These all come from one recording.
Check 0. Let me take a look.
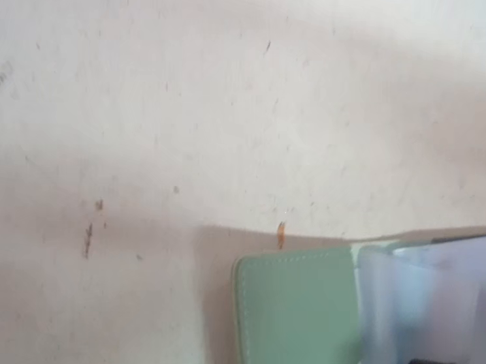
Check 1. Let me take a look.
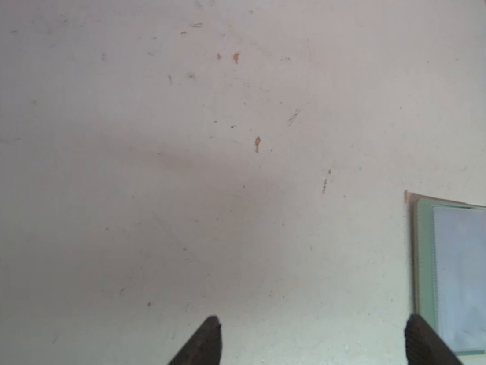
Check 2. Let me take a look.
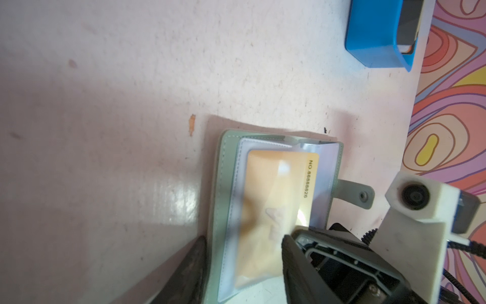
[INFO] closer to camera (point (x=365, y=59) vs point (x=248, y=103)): point (x=248, y=103)
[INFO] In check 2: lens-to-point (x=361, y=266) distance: 0.122 m
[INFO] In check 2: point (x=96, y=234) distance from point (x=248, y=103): 0.088 m
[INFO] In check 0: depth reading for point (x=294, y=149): 0.174 m
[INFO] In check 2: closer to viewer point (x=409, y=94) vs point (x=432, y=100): point (x=409, y=94)
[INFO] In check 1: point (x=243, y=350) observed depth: 0.188 m
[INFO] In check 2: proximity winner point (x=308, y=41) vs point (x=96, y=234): point (x=96, y=234)
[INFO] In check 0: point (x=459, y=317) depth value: 0.187 m
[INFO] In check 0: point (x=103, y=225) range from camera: 0.146 m
